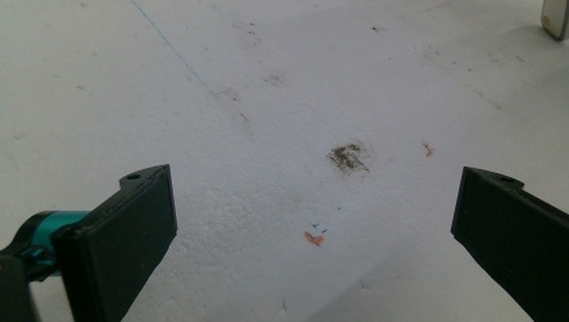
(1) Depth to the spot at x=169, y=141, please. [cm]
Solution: about 15.3 cm
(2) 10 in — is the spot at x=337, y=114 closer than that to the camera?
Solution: yes
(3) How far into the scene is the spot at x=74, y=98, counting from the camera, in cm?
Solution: about 15.8 cm
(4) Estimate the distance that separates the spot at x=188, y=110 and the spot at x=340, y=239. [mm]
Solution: about 109 mm
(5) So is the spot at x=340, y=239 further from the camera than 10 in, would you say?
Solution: no
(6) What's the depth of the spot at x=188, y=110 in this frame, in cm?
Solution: about 16.8 cm
